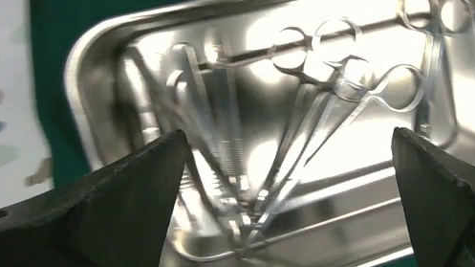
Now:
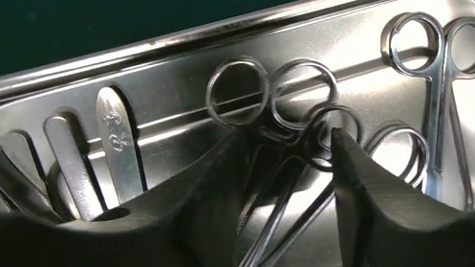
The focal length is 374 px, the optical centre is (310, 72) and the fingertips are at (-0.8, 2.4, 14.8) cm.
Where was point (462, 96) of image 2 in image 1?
[451, 47]
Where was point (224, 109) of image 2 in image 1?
[282, 49]
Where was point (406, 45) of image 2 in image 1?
[414, 10]
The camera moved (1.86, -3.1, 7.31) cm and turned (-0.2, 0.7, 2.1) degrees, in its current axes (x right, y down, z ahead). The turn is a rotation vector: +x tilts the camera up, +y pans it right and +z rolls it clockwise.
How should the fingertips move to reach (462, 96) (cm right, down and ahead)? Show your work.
Match in image 1: (451, 47)
Lens distortion: small
Corrected for the turn = (451, 47) rotated by (0.2, -0.7, -2.1) degrees = (445, 41)
Disparity in y = 41 - 96 = -55 px
Pixels from centre = 41 - 72 = -31 px
Depth = (focal length * move down - pixels from centre * move ahead) / disparity = (374 * (-3.1) - (-31) * 7.31) / (-55) = (-1159.4 - (-226.61)) / (-55) = -932.79 / (-55) = 17.0 cm
Right of the camera = (x - centre x) * depth / focal length = (462 - 310) * 17.0 / 374 = 6.9 cm
Down from the camera = (y - centre y) * depth / focal length = (96 - 72) * 17.0 / 374 = 1.1 cm
Offset = (right, down, depth) - fingertips = (6.9, 1.1, 17.0) - (-0.8, 2.4, 14.8) = (7.7, -1.3, 2.2) cm
Between the fingers? no
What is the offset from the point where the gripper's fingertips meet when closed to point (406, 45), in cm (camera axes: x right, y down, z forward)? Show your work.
Match in image 1: (414, 10)
Lens distortion: small
Corrected for the turn = (414, 10) rotated by (0.2, -0.7, -2.1) degrees = (407, 5)
Disparity in y = 5 - 45 = -40 px
Pixels from centre = 5 - 72 = -67 px
Depth = (focal length * move down - pixels from centre * move ahead) / disparity = (374 * (-3.1) - (-67) * 7.31) / (-40) = (-1159.4 - (-489.77)) / (-40) = -669.63 / (-40) = 16.7 cm
Right of the camera = (x - centre x) * depth / focal length = (406 - 310) * 16.7 / 374 = 4.3 cm
Down from the camera = (y - centre y) * depth / focal length = (45 - 72) * 16.7 / 374 = -1.2 cm
Offset = (right, down, depth) - fingertips = (4.3, -1.2, 16.7) - (-0.8, 2.4, 14.8) = (5.1, -3.6, 1.9) cm
Between the fingers? no
